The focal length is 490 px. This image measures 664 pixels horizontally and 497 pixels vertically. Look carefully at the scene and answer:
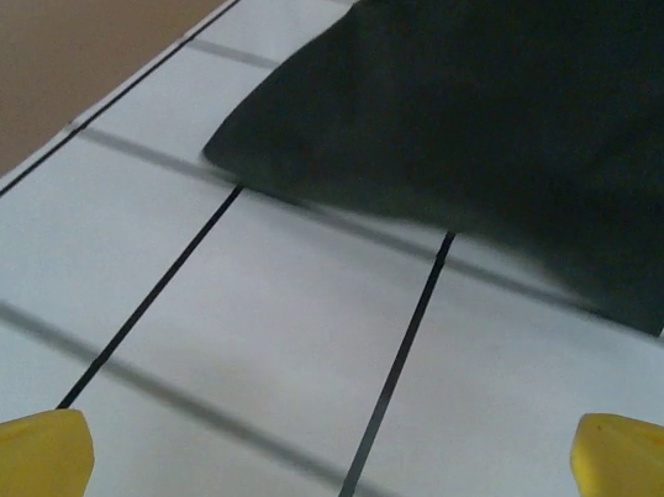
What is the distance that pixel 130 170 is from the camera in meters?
0.239

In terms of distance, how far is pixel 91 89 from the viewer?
30.6 centimetres

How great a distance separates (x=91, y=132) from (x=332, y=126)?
13.5 centimetres

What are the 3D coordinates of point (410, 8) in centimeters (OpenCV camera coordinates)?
(4.3, -13.1, 26.9)

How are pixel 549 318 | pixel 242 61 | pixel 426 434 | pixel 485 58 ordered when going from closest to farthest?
pixel 426 434 < pixel 549 318 < pixel 485 58 < pixel 242 61

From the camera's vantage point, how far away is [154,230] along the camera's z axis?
8.49 inches

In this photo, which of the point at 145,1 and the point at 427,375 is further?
the point at 145,1

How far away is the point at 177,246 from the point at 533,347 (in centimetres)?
15.1

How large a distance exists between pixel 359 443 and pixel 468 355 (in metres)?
0.053

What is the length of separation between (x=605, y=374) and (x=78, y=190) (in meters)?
0.239

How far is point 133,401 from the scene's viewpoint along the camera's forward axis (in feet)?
0.548

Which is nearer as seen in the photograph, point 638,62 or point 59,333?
point 59,333

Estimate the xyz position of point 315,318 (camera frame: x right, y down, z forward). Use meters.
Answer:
(-0.007, 0.027, 0.190)

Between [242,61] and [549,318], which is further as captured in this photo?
[242,61]

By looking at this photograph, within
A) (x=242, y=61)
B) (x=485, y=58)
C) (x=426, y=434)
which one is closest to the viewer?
(x=426, y=434)

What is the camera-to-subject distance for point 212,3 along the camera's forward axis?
393mm

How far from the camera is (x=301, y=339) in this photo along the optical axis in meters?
0.184

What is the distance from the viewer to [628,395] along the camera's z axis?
17.4 cm

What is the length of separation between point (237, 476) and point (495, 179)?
14.0 centimetres

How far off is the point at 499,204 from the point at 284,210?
3.71 inches

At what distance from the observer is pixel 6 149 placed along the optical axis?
10.42 inches

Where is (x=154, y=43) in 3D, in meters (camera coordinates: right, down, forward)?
(-0.126, -0.145, 0.345)

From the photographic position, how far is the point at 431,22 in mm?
254
